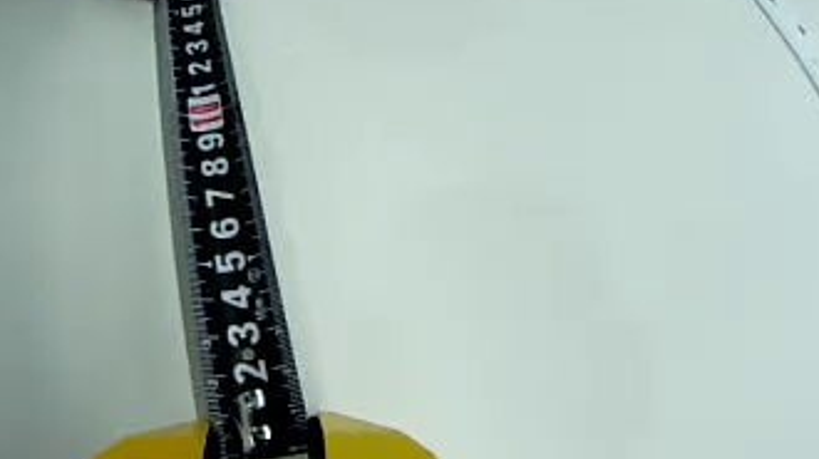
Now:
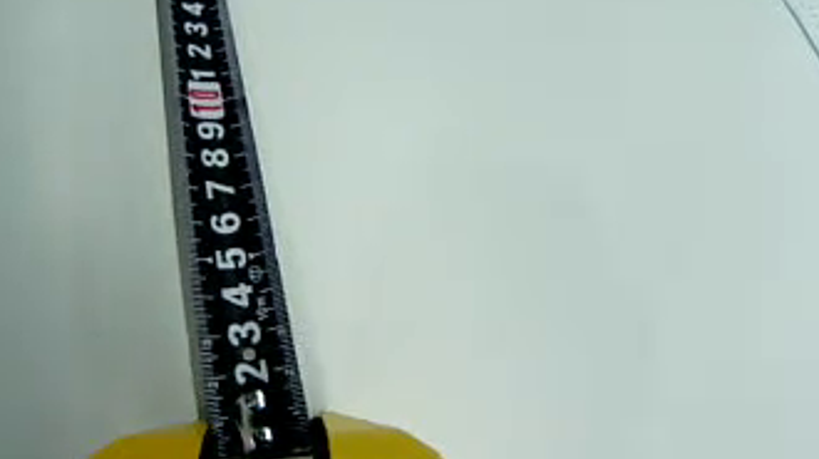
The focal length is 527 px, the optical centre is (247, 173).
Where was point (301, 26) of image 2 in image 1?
[346, 205]
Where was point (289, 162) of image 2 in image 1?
[335, 384]
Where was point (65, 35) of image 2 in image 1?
[69, 204]
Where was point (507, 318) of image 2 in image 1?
out of view
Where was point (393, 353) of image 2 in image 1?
out of view
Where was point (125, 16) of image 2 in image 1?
[138, 183]
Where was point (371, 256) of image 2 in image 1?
out of view
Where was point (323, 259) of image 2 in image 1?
out of view
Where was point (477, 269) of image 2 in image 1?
out of view
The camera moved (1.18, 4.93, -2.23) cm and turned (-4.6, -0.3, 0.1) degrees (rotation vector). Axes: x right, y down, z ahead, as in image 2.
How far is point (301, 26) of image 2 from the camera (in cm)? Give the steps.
Same point in image 1: (346, 205)
Lens distortion: small
Without the rotation = (346, 205) rotated by (4.6, 0.3, -0.1) degrees = (349, 162)
Parallax in y = 162 - 26 = 136 px
Pixels from centre = 162 - 173 = -11 px
Depth = (focal length · move down - pixels from centre · move ahead) / parallax = (527 · 4.93 - (-11) · (-2.23)) / 136 = (2598.11 - 24.53) / 136 = 2573.58 / 136 = 18.9 cm
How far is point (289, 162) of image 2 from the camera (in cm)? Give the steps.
Same point in image 1: (335, 384)
Lens distortion: too large to triangulate
Depth ≈ 15.9 cm
